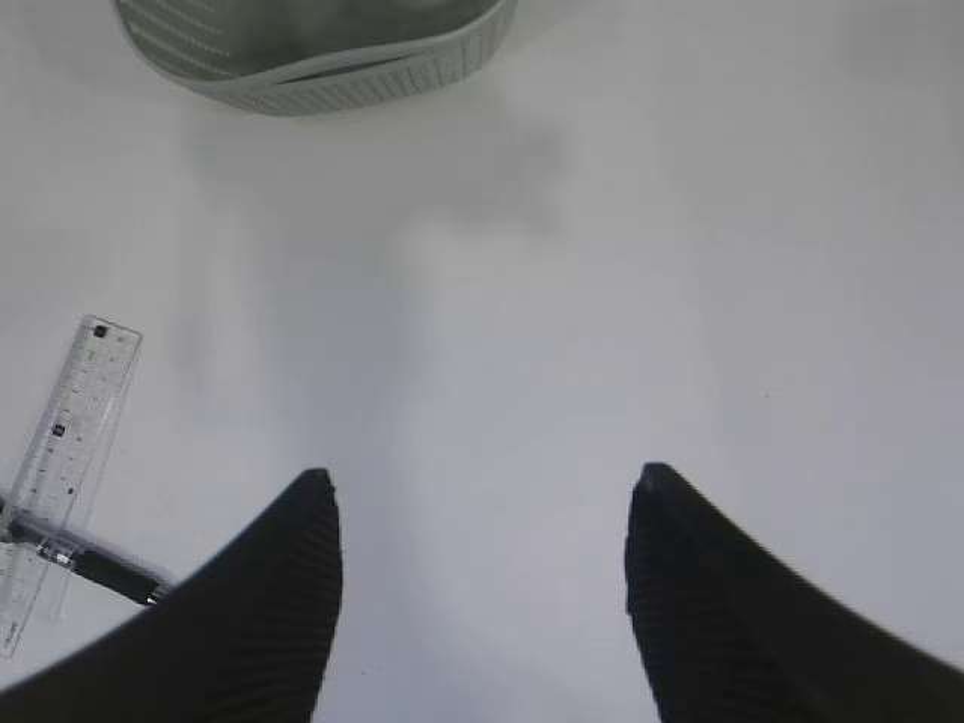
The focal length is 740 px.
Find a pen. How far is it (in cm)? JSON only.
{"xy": [98, 565], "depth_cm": 35.0}
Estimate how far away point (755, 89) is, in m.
0.34
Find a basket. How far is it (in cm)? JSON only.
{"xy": [333, 62], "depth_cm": 24.5}
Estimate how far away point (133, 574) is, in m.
0.35
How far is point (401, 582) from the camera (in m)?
0.35
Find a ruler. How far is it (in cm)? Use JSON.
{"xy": [68, 454], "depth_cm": 35.5}
